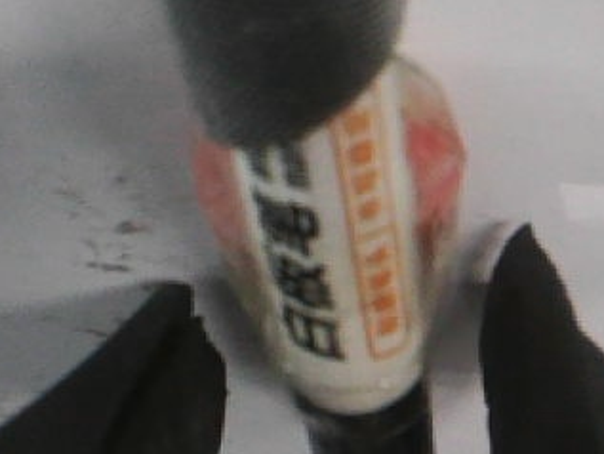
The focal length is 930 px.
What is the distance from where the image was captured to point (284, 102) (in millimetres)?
75

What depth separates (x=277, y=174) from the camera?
8.1 cm

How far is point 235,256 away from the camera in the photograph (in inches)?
3.85

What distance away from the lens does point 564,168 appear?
113 millimetres

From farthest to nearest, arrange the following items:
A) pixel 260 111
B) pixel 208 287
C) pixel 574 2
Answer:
1. pixel 208 287
2. pixel 574 2
3. pixel 260 111

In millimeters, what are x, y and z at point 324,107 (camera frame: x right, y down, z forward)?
(2, -10, 76)

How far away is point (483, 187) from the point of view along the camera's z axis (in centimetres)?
11.5

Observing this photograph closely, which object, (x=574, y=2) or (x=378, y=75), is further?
(x=574, y=2)

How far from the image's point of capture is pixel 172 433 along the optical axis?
10.2cm

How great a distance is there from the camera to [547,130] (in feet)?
0.359

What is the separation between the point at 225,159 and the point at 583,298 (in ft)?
0.212

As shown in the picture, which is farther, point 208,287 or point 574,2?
point 208,287

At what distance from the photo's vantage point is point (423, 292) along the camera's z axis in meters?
0.097

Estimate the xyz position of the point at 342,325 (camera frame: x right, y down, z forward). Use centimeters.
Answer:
(0.4, 0.9, 9.1)

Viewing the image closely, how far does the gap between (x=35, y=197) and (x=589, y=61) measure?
68mm

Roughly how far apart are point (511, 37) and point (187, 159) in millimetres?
41

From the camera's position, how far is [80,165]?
0.372 ft

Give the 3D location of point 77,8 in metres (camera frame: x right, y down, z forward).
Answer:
(-0.024, -0.023, 0.099)

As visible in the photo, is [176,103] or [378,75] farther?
[176,103]

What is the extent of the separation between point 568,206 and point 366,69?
0.052 meters

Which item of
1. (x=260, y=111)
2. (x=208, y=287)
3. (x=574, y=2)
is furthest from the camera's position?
(x=208, y=287)

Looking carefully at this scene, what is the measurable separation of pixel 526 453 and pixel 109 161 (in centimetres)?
5.8

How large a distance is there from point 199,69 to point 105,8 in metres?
0.028
